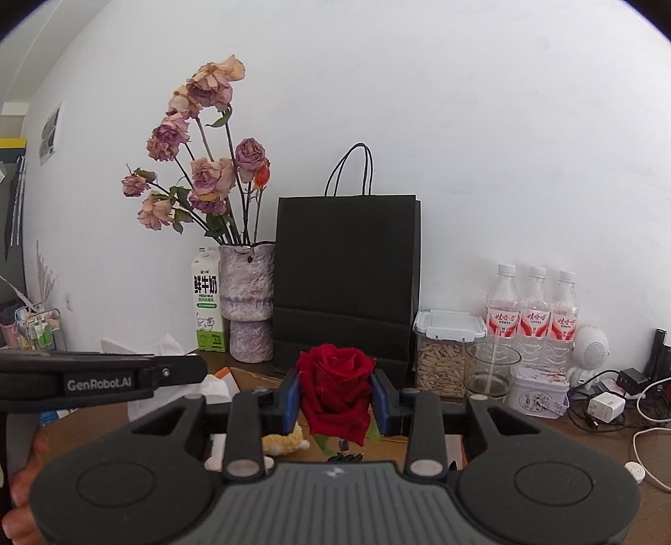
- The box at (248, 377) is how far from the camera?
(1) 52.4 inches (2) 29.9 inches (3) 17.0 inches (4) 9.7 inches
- 3
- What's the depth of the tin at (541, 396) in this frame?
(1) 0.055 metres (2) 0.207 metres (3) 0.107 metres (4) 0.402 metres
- 4
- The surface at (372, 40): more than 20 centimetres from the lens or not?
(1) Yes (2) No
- 1
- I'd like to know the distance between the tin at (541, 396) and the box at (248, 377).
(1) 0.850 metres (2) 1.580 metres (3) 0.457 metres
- 3
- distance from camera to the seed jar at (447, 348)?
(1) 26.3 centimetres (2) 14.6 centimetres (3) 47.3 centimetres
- 3
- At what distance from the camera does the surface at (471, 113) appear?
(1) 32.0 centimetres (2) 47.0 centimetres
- 2
